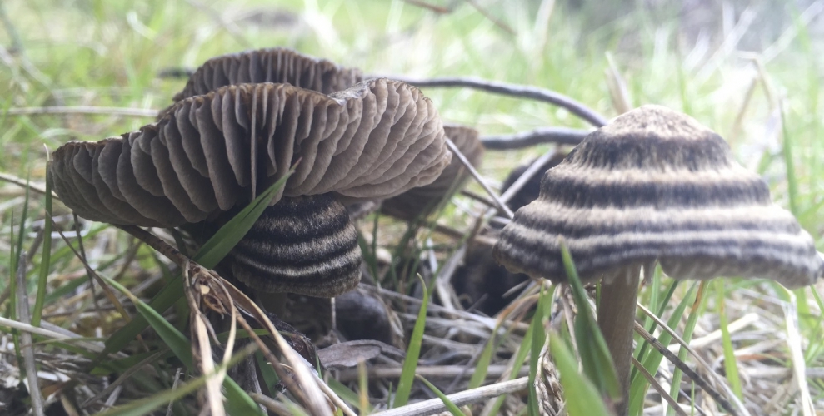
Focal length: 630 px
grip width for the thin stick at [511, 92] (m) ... 0.002
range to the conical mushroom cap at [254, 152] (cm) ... 5.7
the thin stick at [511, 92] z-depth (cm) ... 9.4
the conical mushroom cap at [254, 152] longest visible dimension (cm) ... 3.6
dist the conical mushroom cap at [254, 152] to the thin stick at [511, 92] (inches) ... 1.9
